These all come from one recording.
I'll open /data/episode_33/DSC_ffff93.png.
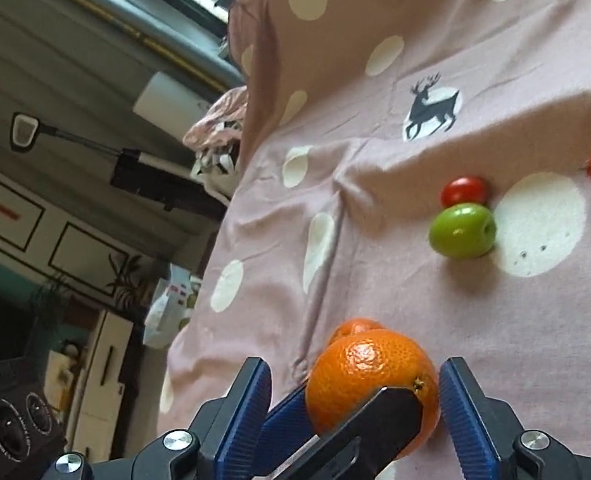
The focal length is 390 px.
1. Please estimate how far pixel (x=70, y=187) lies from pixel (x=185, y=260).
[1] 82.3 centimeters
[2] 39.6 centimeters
1
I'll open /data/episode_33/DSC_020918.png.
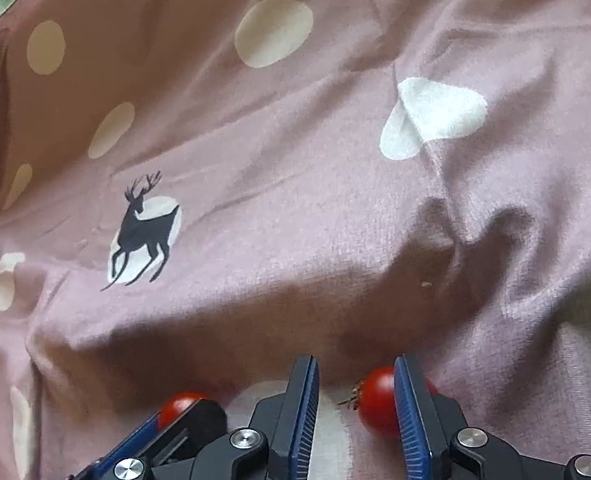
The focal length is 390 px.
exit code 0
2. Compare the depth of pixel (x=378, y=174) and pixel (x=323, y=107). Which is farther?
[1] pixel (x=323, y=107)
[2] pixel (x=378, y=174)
1
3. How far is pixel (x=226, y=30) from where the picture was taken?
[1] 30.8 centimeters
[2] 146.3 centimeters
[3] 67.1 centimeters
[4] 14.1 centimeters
1
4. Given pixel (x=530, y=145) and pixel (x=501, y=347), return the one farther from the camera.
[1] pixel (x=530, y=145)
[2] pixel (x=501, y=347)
1
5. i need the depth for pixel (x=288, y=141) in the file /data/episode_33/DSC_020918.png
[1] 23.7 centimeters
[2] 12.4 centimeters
1
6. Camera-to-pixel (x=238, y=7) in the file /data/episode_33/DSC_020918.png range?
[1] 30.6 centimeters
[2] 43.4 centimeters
1
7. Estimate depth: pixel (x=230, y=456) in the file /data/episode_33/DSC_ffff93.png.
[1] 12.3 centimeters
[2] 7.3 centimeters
2
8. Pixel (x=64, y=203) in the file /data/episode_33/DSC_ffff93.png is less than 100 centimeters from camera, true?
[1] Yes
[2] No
2
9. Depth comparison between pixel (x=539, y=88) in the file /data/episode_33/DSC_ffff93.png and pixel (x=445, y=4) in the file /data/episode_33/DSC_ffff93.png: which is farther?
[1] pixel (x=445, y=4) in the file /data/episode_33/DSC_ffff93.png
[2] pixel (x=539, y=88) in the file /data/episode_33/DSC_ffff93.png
1
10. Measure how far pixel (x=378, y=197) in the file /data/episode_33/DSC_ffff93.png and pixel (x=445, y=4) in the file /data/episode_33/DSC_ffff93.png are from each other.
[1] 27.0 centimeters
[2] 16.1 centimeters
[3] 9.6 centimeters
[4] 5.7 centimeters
1
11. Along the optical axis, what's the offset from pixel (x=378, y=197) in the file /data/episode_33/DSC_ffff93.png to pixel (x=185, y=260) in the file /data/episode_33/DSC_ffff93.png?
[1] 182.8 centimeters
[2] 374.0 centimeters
1
